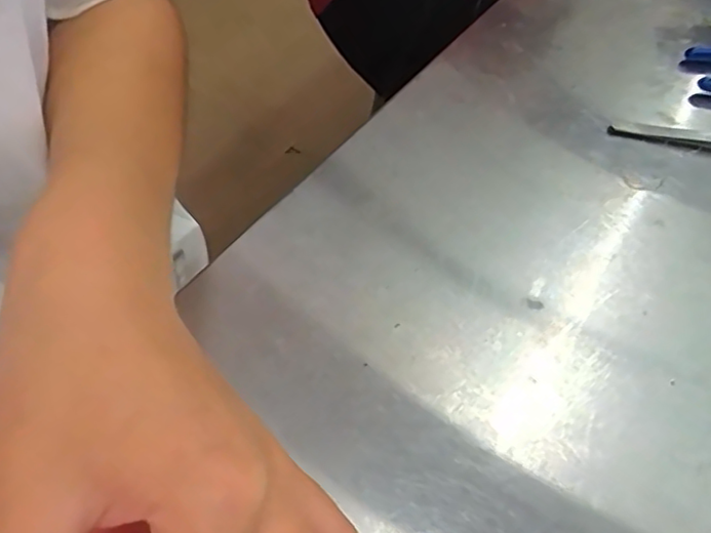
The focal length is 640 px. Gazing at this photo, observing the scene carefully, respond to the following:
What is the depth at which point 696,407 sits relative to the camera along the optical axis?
0.926 ft

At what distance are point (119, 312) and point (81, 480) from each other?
48mm

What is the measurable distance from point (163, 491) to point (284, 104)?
142.8cm

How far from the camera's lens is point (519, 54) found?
0.443m

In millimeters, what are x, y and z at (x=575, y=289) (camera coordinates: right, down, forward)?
(112, 12, 320)

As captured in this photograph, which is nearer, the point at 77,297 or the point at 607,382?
the point at 77,297

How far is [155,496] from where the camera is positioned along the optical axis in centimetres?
16.8

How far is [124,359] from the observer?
181mm

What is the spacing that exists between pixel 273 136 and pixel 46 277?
1.291 m

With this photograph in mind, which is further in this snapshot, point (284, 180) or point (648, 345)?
point (284, 180)

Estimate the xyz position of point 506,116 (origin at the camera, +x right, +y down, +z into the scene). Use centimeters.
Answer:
(10.0, -9.9, 41.7)

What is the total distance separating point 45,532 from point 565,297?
0.798 feet

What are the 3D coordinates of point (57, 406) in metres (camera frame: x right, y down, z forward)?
(-0.078, 0.037, 0.171)

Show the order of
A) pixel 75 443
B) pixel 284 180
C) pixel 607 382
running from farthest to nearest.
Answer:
pixel 284 180, pixel 607 382, pixel 75 443

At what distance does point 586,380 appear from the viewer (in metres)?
0.288

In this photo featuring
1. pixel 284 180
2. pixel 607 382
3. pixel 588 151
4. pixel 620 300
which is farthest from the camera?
pixel 284 180

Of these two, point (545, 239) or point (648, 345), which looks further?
point (545, 239)

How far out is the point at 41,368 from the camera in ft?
0.576

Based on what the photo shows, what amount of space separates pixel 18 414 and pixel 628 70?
42.8cm

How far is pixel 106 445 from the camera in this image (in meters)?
0.169

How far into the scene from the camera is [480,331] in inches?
11.88

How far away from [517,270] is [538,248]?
0.023 m

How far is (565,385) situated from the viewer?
286 millimetres
